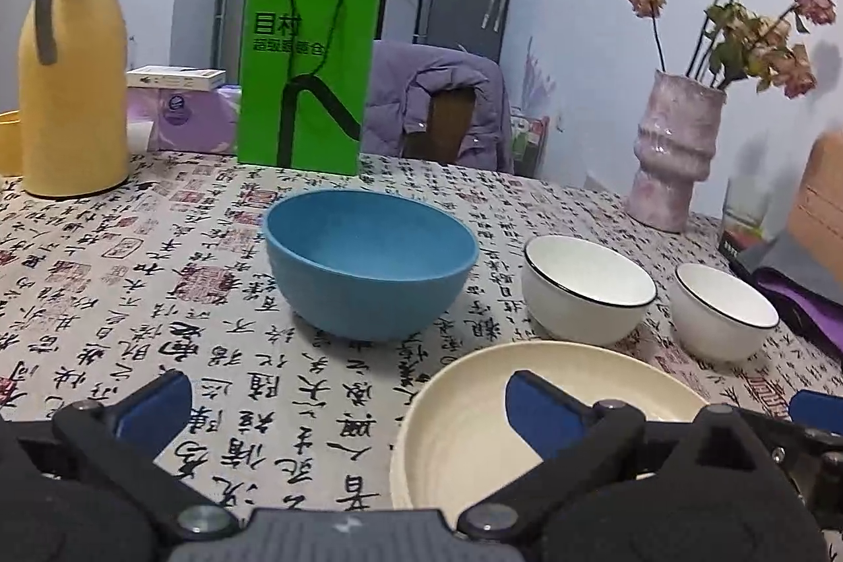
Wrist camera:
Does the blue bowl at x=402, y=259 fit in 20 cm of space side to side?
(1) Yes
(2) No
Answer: (1) Yes
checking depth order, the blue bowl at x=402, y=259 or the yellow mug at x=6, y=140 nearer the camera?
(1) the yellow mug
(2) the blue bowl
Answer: (2) the blue bowl
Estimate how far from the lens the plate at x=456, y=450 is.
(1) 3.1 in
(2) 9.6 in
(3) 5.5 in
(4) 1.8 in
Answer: (2) 9.6 in
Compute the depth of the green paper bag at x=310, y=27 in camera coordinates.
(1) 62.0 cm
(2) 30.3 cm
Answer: (1) 62.0 cm
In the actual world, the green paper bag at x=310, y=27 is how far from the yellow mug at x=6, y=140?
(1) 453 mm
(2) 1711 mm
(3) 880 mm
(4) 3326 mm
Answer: (1) 453 mm
